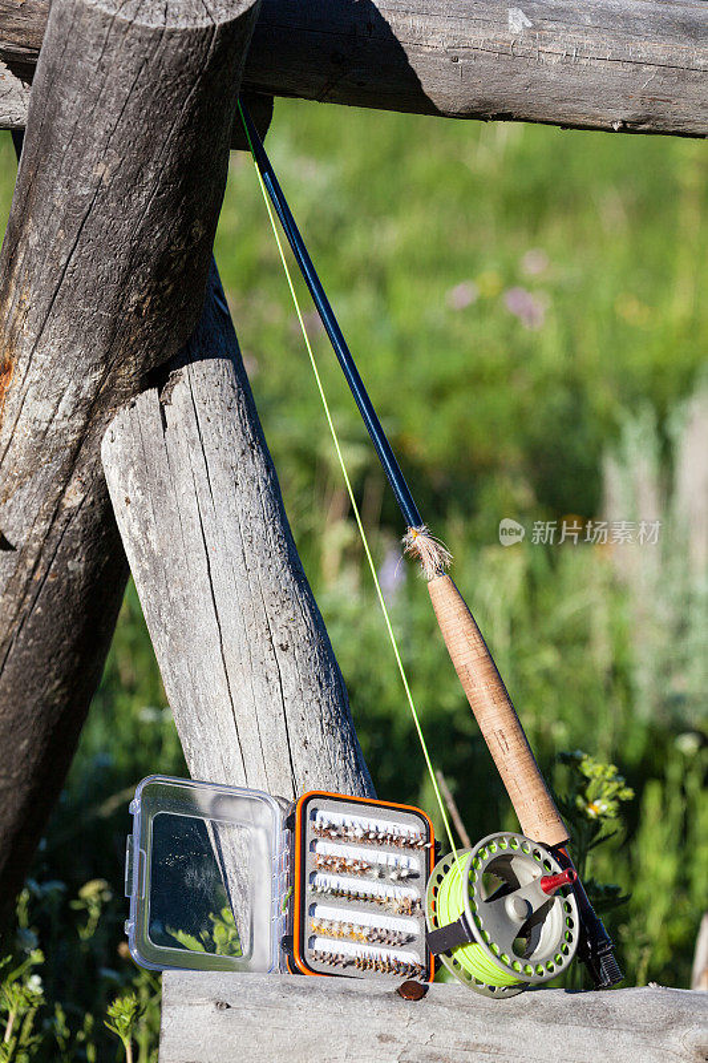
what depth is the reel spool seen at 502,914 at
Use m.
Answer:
About 1.076 metres.
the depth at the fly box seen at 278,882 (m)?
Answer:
About 1.157 metres.
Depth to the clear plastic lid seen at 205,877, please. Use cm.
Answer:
About 121.1 centimetres.
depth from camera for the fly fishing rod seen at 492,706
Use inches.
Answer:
About 47.3 inches.
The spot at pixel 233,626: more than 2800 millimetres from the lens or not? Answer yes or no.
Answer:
No.
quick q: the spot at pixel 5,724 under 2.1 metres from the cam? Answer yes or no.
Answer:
Yes.
